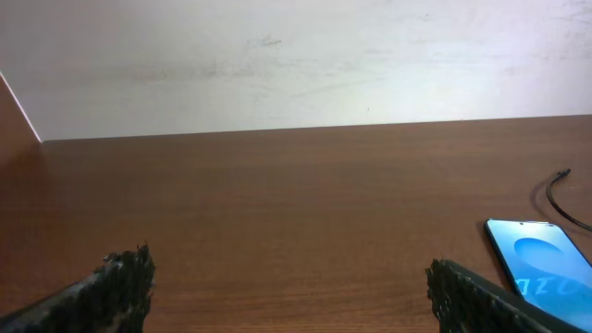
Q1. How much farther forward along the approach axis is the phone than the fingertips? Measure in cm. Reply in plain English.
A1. Roughly 14.7 centimetres ahead of the tips.

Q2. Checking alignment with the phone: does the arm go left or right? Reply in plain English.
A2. From what I can see, right.

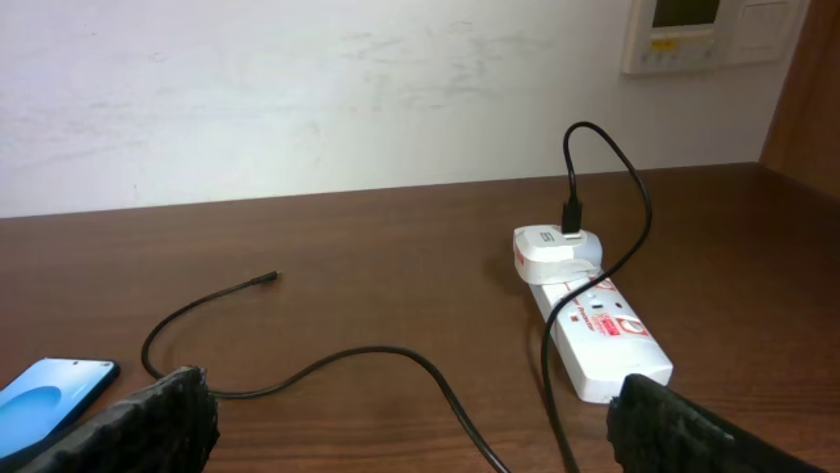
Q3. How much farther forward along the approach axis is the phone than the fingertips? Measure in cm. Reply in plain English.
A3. Roughly 15.4 centimetres ahead of the tips.

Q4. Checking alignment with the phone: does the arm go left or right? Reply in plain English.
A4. From what I can see, left.

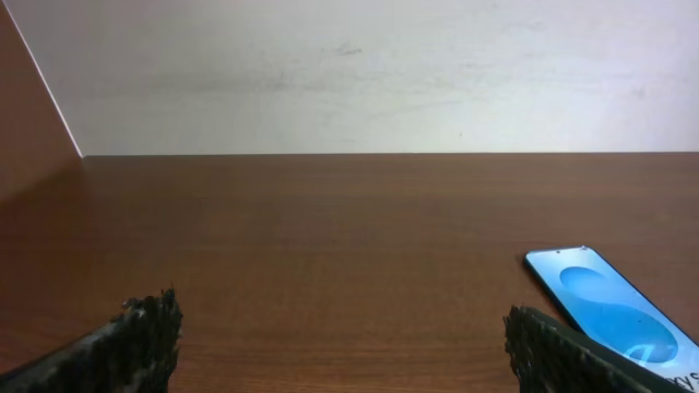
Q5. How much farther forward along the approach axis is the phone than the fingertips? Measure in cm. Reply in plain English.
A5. Roughly 16.5 centimetres ahead of the tips.

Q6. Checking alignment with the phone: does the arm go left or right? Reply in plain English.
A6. From what I can see, right.

